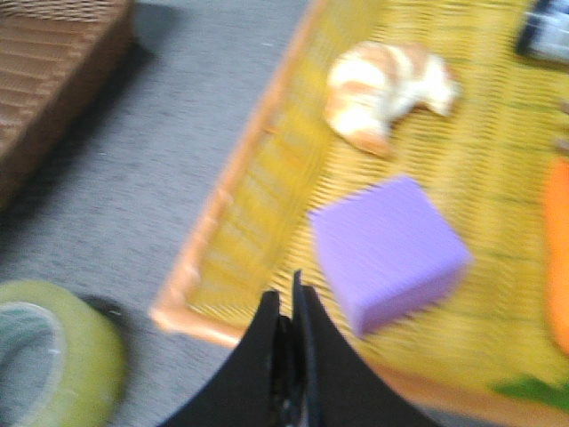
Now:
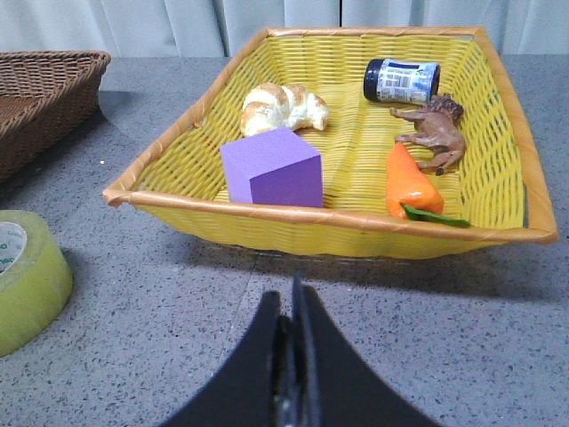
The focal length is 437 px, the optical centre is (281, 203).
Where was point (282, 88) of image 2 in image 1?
[394, 54]
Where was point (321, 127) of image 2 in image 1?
[445, 113]
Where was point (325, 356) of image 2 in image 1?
on the gripper
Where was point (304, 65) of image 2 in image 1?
out of view
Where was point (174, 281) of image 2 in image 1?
hidden
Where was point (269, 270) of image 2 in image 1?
hidden
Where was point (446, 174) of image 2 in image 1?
out of view
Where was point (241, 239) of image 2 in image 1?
hidden
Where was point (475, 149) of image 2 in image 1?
out of view
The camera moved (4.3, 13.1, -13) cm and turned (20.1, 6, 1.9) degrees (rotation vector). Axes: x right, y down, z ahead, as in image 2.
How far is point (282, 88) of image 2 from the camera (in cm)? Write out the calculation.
In image 1: (394, 54)
Lens distortion: small
Corrected for the turn = (394, 54) rotated by (-20.1, -6, -1.9) degrees = (339, 211)
Disparity in y = 211 - 88 = 123 px
Pixels from centre = 211 - 203 = 8 px
Depth = (focal length * move down - pixels from centre * move ahead) / disparity = (437 * 13.1 - 8 * (-13)) / 123 = (5724.7 - (-104)) / 123 = 5828.7 / 123 = 47.4 cm
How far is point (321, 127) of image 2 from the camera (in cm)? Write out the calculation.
In image 1: (445, 113)
Lens distortion: small
Corrected for the turn = (445, 113) rotated by (-20.1, -6, -1.9) degrees = (392, 264)
Disparity in y = 264 - 127 = 137 px
Pixels from centre = 264 - 203 = 61 px
Depth = (focal length * move down - pixels from centre * move ahead) / disparity = (437 * 13.1 - 61 * (-13)) / 137 = (5724.7 - (-793)) / 137 = 6517.7 / 137 = 47.6 cm
